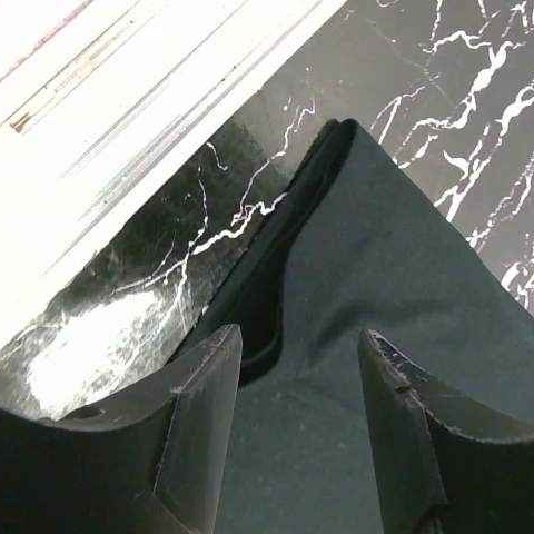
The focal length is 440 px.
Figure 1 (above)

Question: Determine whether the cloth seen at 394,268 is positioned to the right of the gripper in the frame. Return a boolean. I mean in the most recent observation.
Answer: true

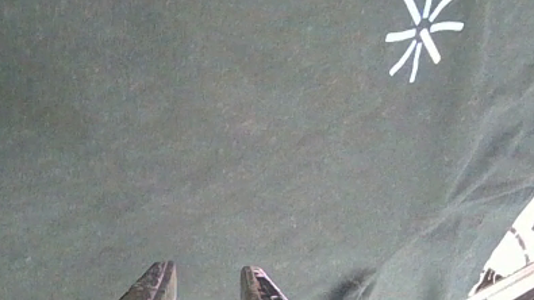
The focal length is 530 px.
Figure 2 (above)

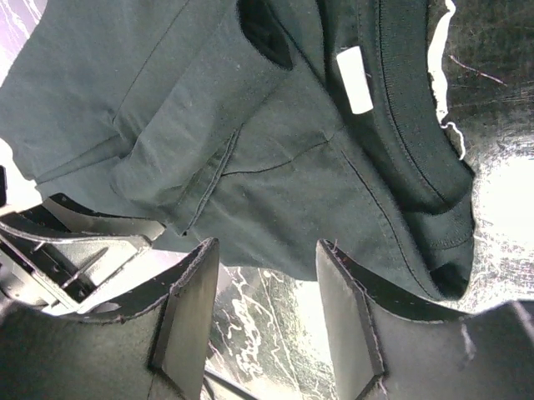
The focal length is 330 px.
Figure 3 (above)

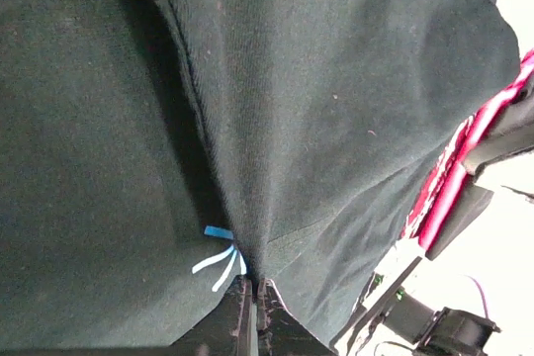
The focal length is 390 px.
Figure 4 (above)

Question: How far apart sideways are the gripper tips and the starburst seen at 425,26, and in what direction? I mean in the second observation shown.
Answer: right 4.2 inches

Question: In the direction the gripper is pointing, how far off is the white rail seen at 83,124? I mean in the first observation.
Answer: 2.2 inches

